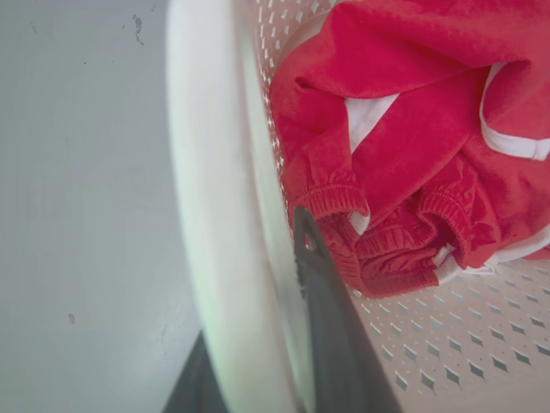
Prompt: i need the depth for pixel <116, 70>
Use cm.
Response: 38.3 cm or so.

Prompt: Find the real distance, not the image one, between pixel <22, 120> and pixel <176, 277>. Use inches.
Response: roughly 12.3 in

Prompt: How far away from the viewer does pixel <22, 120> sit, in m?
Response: About 0.396 m from the camera.

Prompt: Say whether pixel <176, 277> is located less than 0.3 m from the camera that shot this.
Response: Nope

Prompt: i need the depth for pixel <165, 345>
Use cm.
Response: That's 38.4 cm.

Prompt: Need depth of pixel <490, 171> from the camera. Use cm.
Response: Depth: 17.8 cm.

